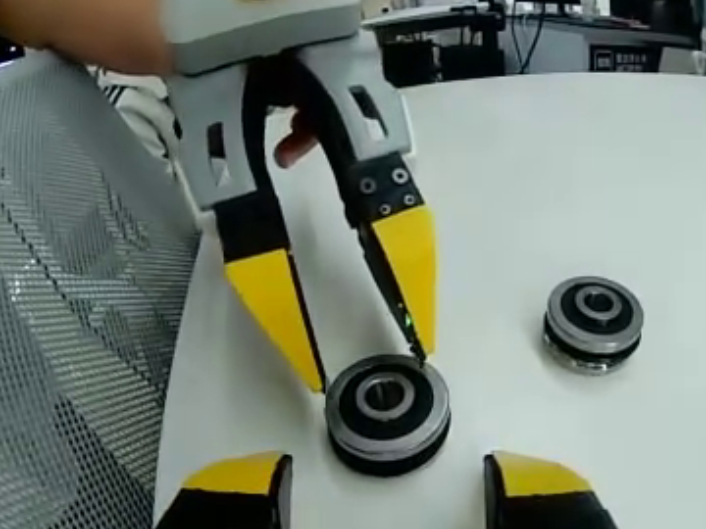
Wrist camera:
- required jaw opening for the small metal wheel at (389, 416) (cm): 4.0
